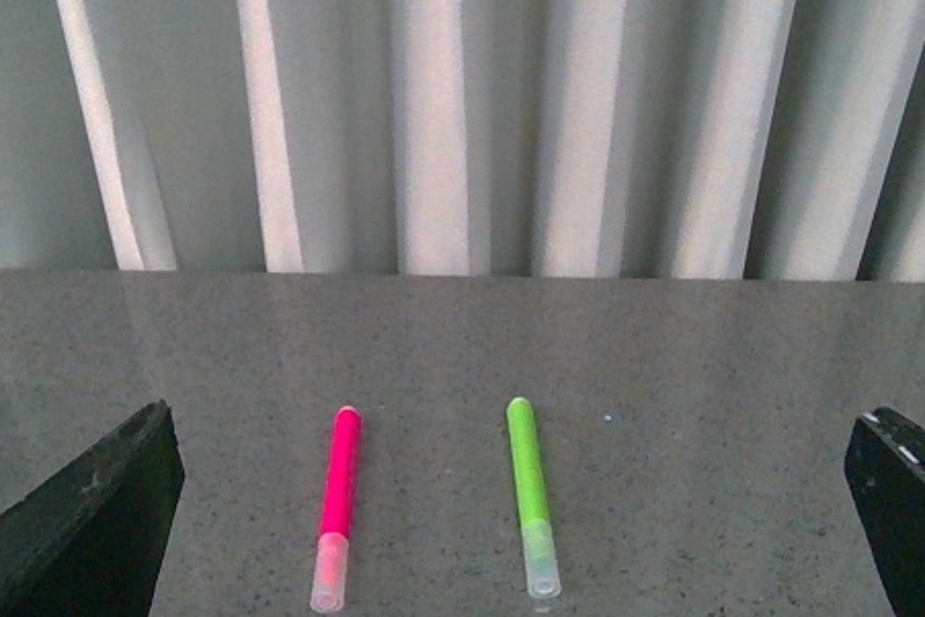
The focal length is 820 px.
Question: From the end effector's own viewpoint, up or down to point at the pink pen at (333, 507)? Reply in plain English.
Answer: Looks like down.

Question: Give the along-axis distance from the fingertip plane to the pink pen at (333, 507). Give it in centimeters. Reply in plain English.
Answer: Approximately 23.1 centimeters.

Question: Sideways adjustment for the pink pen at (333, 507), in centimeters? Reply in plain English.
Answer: Estimate: 6.1 centimeters to the left.

